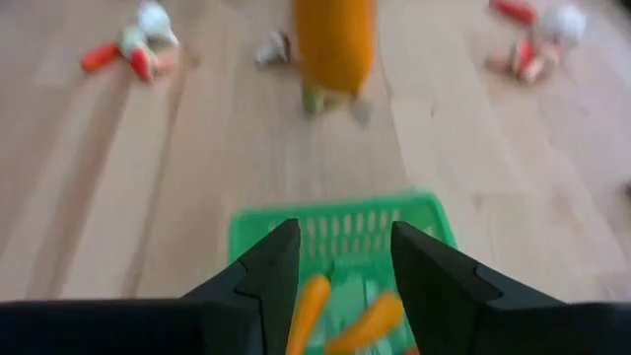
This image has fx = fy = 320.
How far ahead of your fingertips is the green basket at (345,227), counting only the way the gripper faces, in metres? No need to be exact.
~0.07 m
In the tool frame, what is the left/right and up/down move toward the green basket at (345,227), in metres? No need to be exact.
0.01 m right and 0.03 m down
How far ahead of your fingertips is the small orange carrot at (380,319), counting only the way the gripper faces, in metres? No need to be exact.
~0.05 m
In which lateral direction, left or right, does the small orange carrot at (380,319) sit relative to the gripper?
Right
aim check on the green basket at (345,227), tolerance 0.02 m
No
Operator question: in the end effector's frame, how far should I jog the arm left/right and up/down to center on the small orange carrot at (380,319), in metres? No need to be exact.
0.02 m right and 0.08 m down
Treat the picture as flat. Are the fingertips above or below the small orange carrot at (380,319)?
Above
